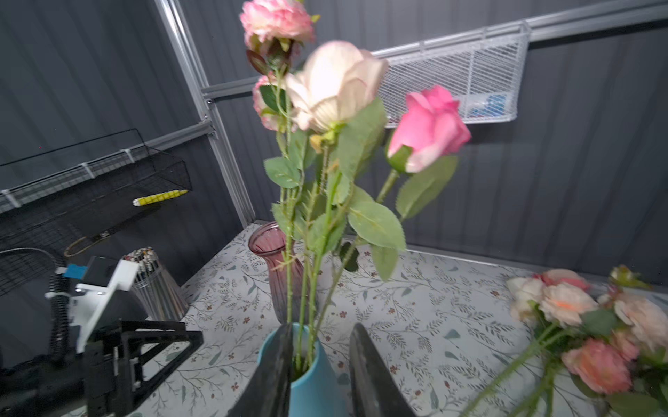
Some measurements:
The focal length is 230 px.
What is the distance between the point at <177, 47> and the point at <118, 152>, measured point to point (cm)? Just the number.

34.8

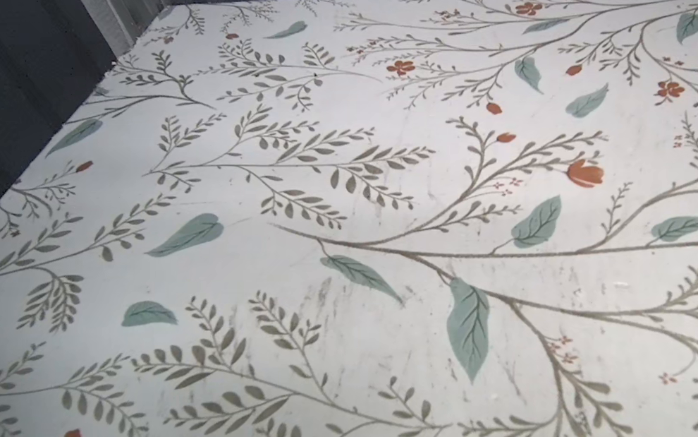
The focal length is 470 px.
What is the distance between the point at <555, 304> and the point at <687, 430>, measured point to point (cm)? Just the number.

5.6

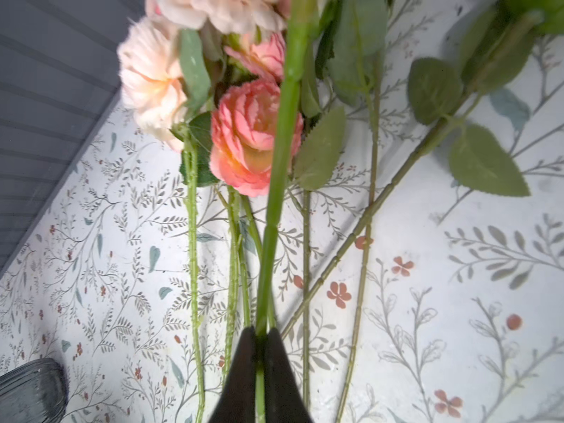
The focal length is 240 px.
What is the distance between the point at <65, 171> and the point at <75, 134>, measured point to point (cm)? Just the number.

8.6

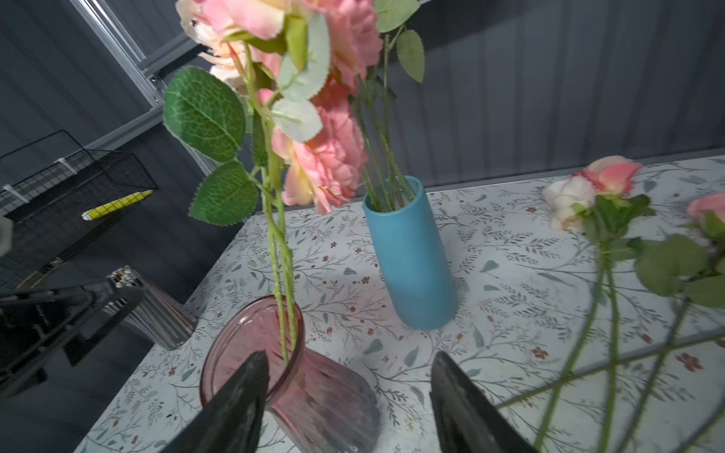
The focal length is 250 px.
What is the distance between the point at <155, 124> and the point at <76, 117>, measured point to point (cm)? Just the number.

14.7

